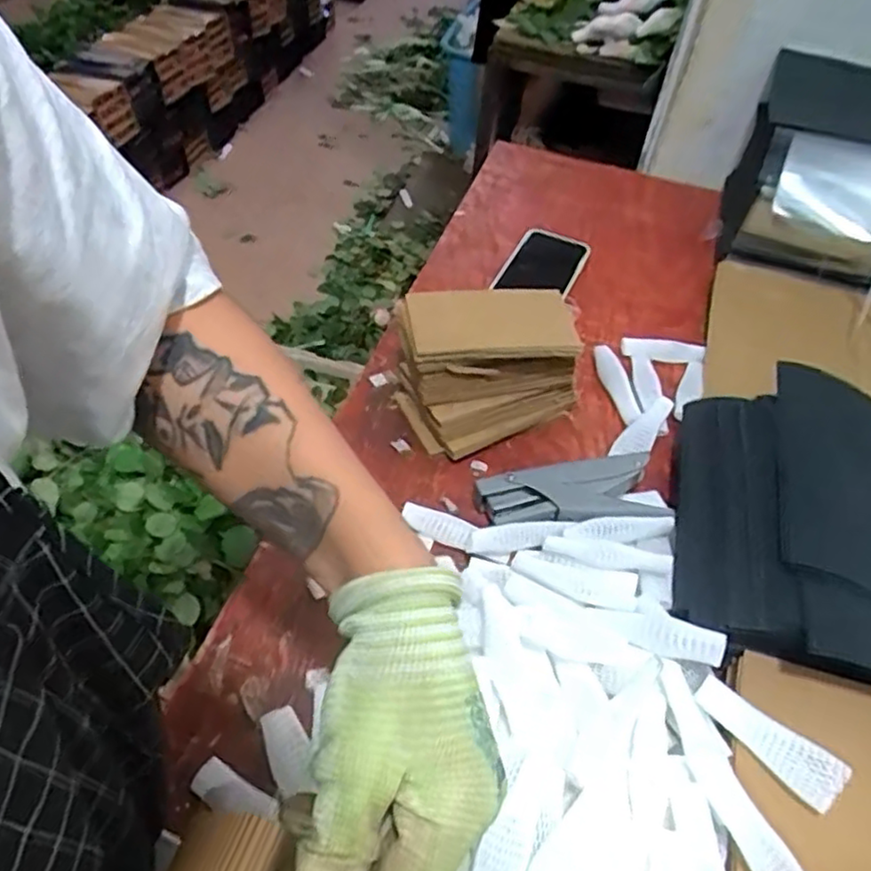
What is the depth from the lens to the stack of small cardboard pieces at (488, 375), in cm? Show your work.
Edge pixels: (398, 375), (574, 375)
Real size across the view ≈ 15.3 cm
Apparent size = 574 − 398 = 176 px
Focal length ≈ 690 px
Depth = focal length × real size / apparent size = 690 × 15.3 / 176 = 60.0 cm
